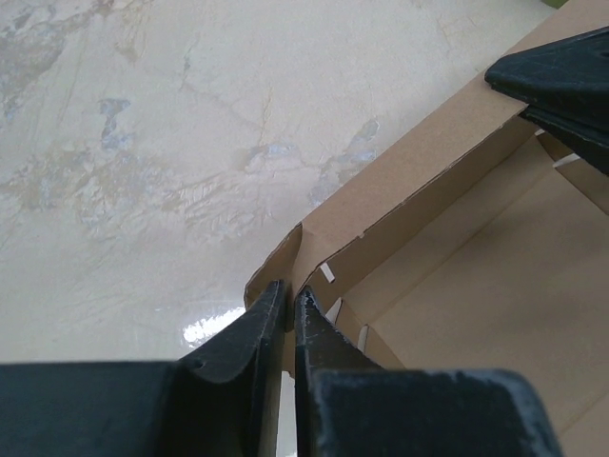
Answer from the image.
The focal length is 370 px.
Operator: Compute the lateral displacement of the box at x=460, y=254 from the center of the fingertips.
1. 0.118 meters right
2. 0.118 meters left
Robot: 1. 0.118 meters right
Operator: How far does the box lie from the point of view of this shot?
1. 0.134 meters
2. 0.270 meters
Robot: 2. 0.270 meters
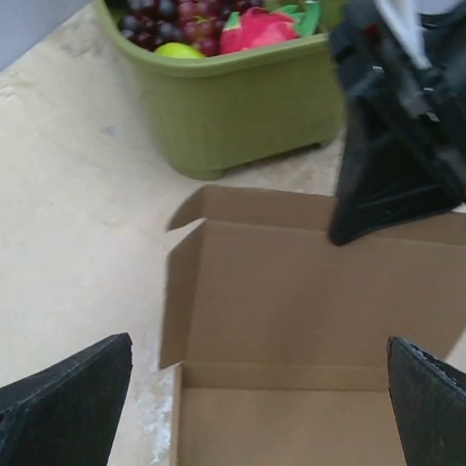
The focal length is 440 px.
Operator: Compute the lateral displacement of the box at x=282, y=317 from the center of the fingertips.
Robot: 0.010 meters right
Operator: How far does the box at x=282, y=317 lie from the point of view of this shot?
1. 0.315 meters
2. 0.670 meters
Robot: 1. 0.315 meters
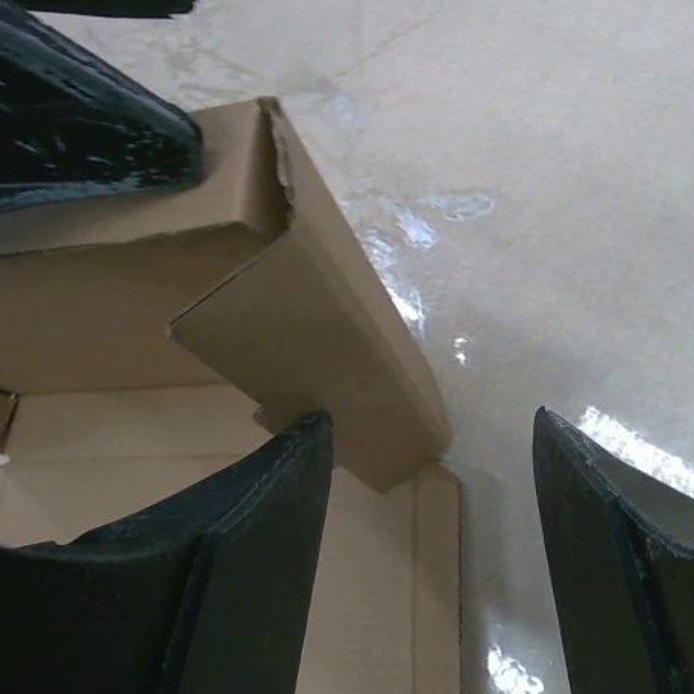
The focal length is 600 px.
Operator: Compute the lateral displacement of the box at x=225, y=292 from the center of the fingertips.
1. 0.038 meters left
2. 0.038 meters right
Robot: 1. 0.038 meters left
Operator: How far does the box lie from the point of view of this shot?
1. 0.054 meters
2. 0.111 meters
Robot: 2. 0.111 meters
